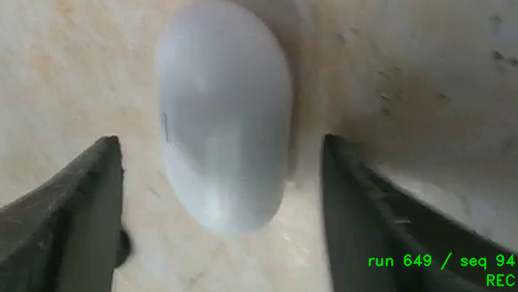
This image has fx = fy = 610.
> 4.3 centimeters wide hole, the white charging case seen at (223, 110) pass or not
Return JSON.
{"value": true}
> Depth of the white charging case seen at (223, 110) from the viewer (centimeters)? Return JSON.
{"value_cm": 13.4}
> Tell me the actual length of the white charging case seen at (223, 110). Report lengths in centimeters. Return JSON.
{"value_cm": 5.8}
